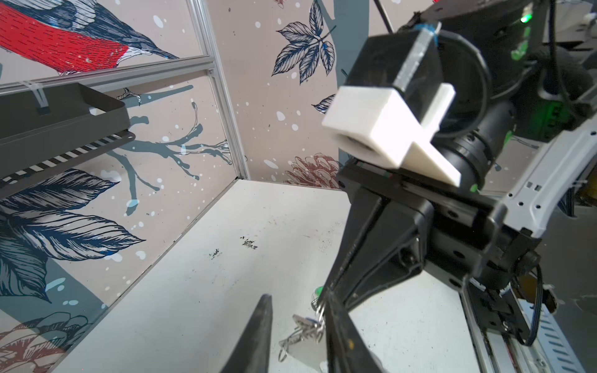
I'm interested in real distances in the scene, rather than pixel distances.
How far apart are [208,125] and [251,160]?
0.707 ft

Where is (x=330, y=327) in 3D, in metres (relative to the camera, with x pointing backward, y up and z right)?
(-0.081, -0.052, 0.013)

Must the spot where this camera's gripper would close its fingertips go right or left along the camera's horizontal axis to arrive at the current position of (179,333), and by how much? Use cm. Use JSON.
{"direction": "left", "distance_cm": 23.1}

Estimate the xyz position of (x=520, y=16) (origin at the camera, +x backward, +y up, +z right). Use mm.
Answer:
(-110, 81, 117)

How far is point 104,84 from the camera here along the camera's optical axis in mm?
424

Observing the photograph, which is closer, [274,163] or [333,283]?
[333,283]

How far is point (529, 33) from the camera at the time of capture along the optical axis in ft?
0.382

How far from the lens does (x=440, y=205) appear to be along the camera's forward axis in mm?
125

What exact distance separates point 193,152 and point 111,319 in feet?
1.474

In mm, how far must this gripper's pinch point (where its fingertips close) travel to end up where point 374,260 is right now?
56

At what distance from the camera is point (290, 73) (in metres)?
0.643

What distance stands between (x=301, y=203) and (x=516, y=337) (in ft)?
1.721

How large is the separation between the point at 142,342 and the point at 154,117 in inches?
19.43

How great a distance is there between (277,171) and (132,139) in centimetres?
53.6

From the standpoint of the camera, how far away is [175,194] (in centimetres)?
65.2

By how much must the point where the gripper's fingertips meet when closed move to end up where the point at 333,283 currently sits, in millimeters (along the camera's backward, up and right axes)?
(-39, -9, 24)

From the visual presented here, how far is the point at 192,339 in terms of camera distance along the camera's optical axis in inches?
15.86

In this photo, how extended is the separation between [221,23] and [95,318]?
79.3cm

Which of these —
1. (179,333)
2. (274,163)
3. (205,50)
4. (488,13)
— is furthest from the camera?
(274,163)

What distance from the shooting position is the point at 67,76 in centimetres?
37.7

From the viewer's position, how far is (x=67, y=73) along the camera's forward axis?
0.409 meters

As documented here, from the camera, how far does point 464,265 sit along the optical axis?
13.1cm

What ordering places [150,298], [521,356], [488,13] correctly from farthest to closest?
[150,298]
[521,356]
[488,13]

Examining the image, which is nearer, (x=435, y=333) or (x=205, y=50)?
(x=435, y=333)

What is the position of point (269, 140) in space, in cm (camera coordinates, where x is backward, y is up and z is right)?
(-80.3, 14.7, -10.6)

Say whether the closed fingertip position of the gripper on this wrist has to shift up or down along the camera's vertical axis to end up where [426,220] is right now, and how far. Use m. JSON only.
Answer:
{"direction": "up", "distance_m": 0.030}

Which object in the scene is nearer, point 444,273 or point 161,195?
point 444,273
